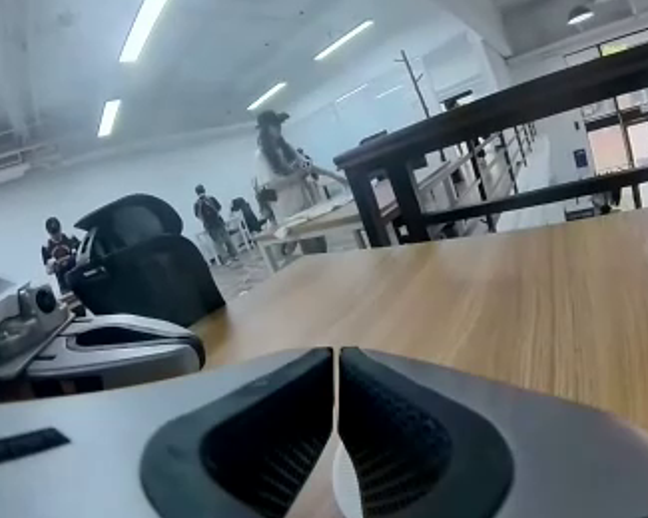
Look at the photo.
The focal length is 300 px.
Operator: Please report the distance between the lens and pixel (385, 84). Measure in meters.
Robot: 5.4
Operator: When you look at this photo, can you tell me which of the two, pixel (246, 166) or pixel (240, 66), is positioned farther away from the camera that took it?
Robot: pixel (246, 166)
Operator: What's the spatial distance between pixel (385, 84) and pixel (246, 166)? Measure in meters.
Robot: 3.7
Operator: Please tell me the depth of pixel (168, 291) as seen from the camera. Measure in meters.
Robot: 0.7
